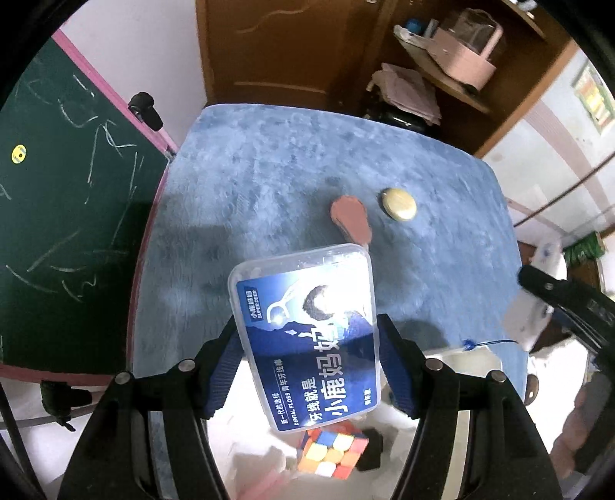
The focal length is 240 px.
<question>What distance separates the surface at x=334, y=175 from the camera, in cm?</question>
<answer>33.1 centimetres</answer>
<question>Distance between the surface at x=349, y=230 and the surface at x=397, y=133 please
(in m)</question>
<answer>0.256 metres</answer>
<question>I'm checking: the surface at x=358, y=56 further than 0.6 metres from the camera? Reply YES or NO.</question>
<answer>YES</answer>
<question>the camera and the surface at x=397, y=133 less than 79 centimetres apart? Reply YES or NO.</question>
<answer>YES</answer>
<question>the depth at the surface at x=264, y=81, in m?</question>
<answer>1.035 metres</answer>
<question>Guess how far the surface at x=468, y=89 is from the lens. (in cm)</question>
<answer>51.4 centimetres</answer>
